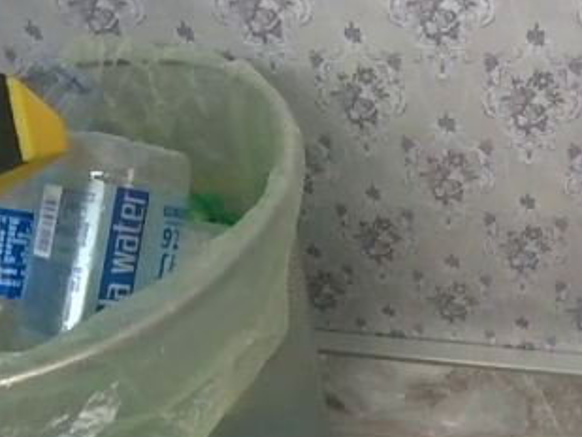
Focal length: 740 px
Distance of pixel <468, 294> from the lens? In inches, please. 23.5 inches.
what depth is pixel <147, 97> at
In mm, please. 480 millimetres.
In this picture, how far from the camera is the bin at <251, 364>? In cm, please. 33.8 centimetres.
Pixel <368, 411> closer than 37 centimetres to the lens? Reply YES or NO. NO.
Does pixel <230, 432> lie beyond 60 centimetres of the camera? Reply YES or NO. NO.
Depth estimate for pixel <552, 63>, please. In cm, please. 44.8 centimetres.
